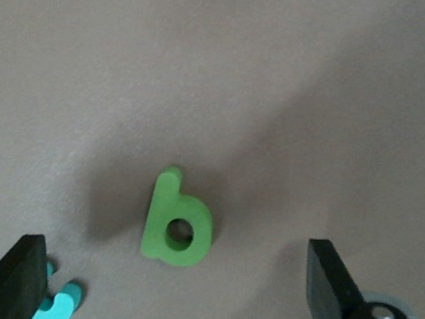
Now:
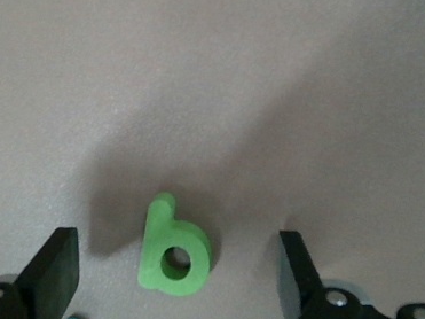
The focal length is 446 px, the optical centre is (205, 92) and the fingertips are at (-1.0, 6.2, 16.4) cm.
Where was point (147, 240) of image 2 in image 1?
[152, 211]
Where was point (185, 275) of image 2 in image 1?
[186, 247]
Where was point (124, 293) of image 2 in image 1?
[124, 261]
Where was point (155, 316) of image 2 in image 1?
[153, 285]
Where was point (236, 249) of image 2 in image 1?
[240, 225]
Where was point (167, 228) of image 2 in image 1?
[173, 201]
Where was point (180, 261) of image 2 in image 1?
[183, 232]
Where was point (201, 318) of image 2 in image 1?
[199, 289]
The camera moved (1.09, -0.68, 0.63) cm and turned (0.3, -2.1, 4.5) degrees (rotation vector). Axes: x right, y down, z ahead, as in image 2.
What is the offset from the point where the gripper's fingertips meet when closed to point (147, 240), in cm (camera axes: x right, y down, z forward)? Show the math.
In image 1: (152, 211)
Lens distortion: small
Corrected for the turn = (152, 211) rotated by (-0.3, 2.1, -4.5) degrees = (178, 216)
Parallax in x = 178 - 147 = 31 px
Pixels from centre = 178 - 205 = -27 px
Depth = (focal length * move right - pixels from centre * move ahead) / parallax = (446 * 1.09 - (-27) * 0.63) / 31 = (486.14 - (-17.01)) / 31 = 503.15 / 31 = 16.2 cm
Right of the camera = (x - centre x) * depth / focal length = (147 - 205) * 16.2 / 446 = -2.1 cm
Down from the camera = (y - centre y) * depth / focal length = (240 - 92) * 16.2 / 446 = 5.4 cm
Offset = (right, down, depth) - fingertips = (-2.1, 5.4, 16.2) - (-1.0, 6.2, 16.4) = (-1.1, -0.8, -0.2) cm
Would the fingertips close on that exact spot? yes
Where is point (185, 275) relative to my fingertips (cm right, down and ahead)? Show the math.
In image 1: (186, 247)
Lens distortion: small
Corrected for the turn = (186, 247) rotated by (-0.3, 2.1, -4.5) degrees = (215, 250)
Parallax in x = 215 - 185 = 30 px
Pixels from centre = 215 - 205 = 10 px
Depth = (focal length * move right - pixels from centre * move ahead) / parallax = (446 * 1.09 - 10 * 0.63) / 30 = (486.14 - 6.3) / 30 = 479.84 / 30 = 16.0 cm
Right of the camera = (x - centre x) * depth / focal length = (185 - 205) * 16.0 / 446 = -0.7 cm
Down from the camera = (y - centre y) * depth / focal length = (275 - 92) * 16.0 / 446 = 6.6 cm
Offset = (right, down, depth) - fingertips = (-0.7, 6.6, 16.0) - (-1.0, 6.2, 16.4) = (0.3, 0.4, -0.4) cm
Would the fingertips close on that exact spot? yes
